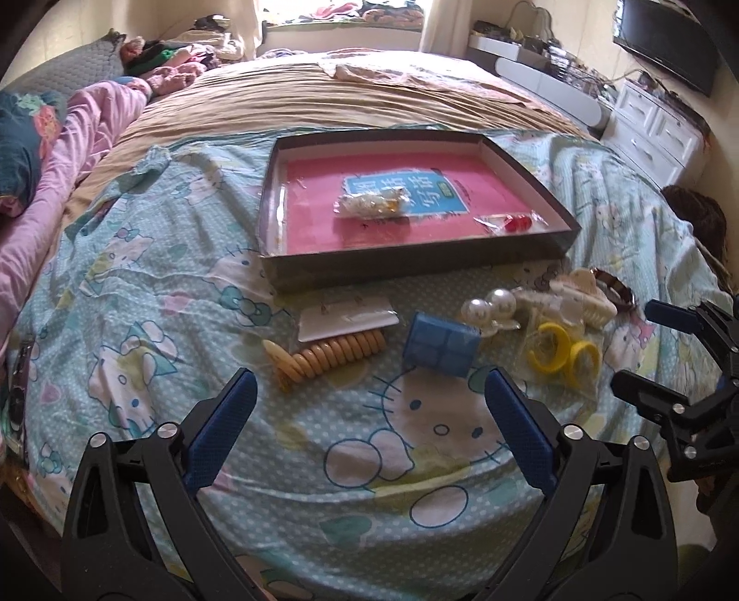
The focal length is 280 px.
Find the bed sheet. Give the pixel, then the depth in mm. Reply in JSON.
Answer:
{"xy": [139, 296], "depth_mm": 201}

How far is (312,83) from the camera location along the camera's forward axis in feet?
2.033

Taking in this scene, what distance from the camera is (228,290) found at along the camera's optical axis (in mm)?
204

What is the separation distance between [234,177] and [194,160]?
0.145 meters

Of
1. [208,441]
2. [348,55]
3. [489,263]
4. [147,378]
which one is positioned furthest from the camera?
[348,55]

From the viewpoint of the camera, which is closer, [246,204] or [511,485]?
[511,485]

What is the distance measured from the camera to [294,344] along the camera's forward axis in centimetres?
18.5

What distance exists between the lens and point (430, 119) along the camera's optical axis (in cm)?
46.2

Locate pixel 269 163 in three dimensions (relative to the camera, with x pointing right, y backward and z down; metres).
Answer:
(-0.106, -0.264, -0.138)

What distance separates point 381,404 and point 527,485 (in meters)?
0.111

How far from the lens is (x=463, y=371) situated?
161 mm

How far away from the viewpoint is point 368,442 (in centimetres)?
14.6

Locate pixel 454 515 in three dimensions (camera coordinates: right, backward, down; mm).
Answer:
(49, -122, 127)

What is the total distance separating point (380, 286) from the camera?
0.709 ft

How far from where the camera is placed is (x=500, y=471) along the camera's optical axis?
136 mm

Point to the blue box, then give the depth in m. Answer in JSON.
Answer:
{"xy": [439, 345], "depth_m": 0.160}

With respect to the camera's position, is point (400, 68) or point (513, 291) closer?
point (513, 291)

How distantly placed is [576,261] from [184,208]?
1.511 feet

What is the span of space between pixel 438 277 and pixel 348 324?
90 millimetres
